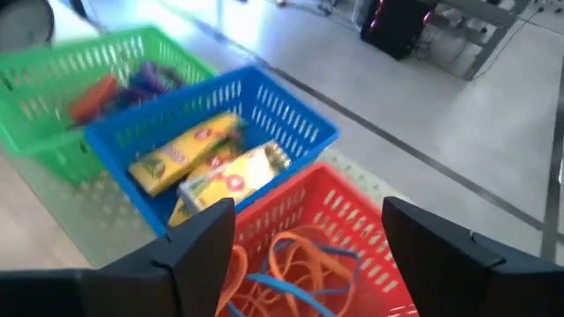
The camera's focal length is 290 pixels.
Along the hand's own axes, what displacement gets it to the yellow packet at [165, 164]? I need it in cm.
The gripper should go 10.5 centimetres left, 2.6 centimetres down and 10.7 centimetres forward.
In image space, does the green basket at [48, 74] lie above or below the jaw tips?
In the picture, the green basket at [48, 74] is above the jaw tips.
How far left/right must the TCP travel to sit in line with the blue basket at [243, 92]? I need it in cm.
Close to 5.4 centimetres left.
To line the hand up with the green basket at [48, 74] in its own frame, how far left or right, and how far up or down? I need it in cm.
The alignment correction needed for the green basket at [48, 74] in the gripper's frame is 21.7 centimetres left and 3.8 centimetres up.
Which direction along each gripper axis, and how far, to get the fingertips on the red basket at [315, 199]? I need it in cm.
Using the gripper's own axes, the move from the fingertips to the red basket at [315, 199] is 1.0 centimetres right, 4.9 centimetres down and 9.5 centimetres forward.
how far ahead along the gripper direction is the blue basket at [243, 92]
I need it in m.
0.182 metres.
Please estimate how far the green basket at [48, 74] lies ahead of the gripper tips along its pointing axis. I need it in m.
Estimated 0.155 metres.
